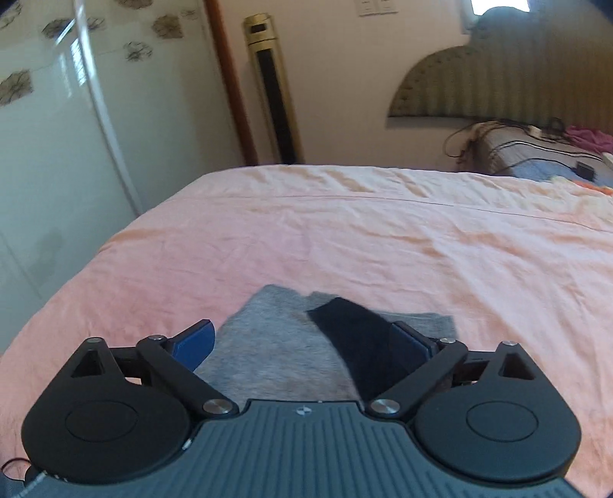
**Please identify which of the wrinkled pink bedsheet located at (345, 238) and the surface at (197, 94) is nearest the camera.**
The wrinkled pink bedsheet located at (345, 238).

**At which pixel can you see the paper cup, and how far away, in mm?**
Paper cup not found.

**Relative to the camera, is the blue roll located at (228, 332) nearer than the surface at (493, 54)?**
Not in frame.

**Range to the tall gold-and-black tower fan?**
994mm.

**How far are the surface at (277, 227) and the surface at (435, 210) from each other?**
221mm.

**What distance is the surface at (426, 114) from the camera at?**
1010mm.

